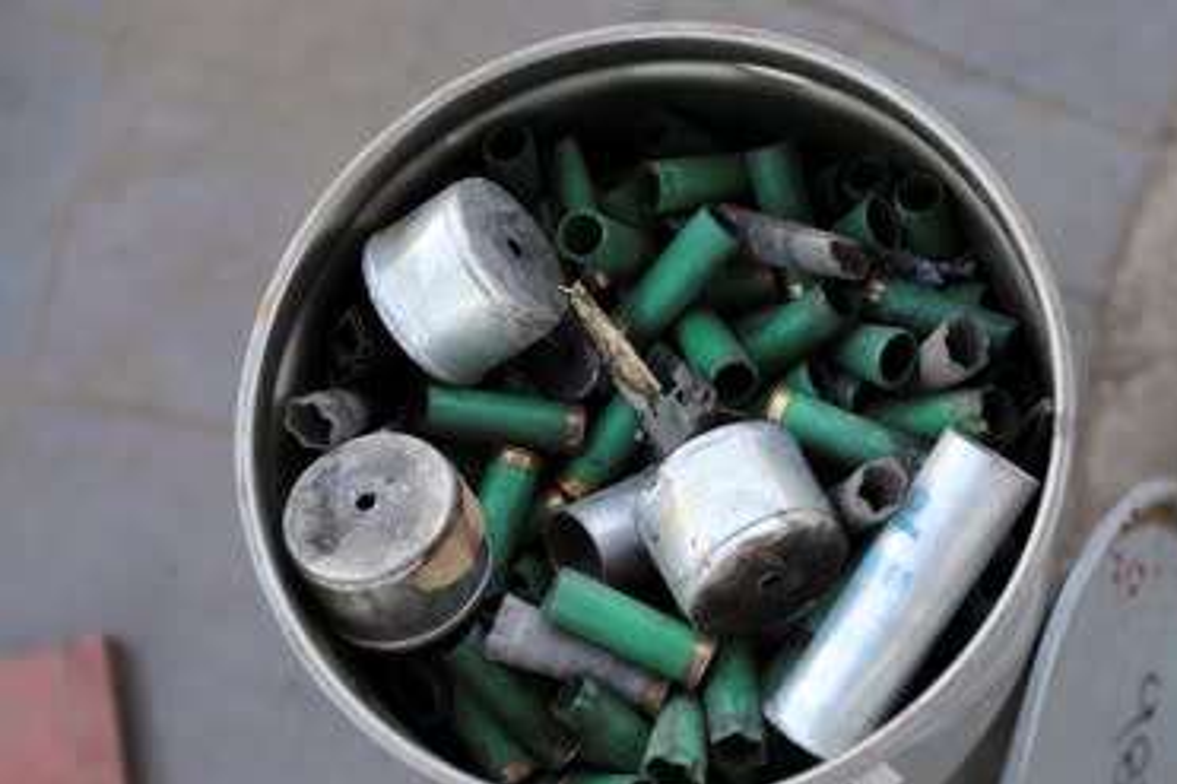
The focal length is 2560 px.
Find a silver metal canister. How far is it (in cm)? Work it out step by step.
Location: (902, 598)
Opposite edges: (801, 744), (994, 455)
Size in pixels = √((994 − 801)² + (744 − 455)²) = 348 px
Physical size ≈ 12.2 cm
Depth = focal length × physical size ÷ size in pixels = 2560 × 12.2 ÷ 348 = 89.7 cm
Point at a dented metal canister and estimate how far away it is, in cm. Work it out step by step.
Location: (388, 541)
Opposite edges: (337, 449), (442, 633)
Size in pixels = √((442 − 337)² + (633 − 449)²) = 212 px
Physical size ≈ 7.4 cm
Depth = focal length × physical size ÷ size in pixels = 2560 × 7.4 ÷ 212 = 89.4 cm
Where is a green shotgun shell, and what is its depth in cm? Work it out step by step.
Location: (626, 626)
Opposite edges: (550, 591), (705, 664)
Size in pixels = √((705 − 550)² + (664 − 591)²) = 171 px
Physical size ≈ 6.2 cm
Depth = focal length × physical size ÷ size in pixels = 2560 × 6.2 ÷ 171 = 92.8 cm
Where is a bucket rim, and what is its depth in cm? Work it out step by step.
Location: (661, 49)
Opposite edges: (325, 690), (953, 125)
Size in pixels = √((953 − 325)² + (690 − 125)²) = 845 px
Physical size ≈ 30.8 cm
Depth = focal length × physical size ÷ size in pixels = 2560 × 30.8 ÷ 845 = 93.3 cm
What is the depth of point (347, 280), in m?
0.978
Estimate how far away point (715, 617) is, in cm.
90.8
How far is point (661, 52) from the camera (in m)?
0.967
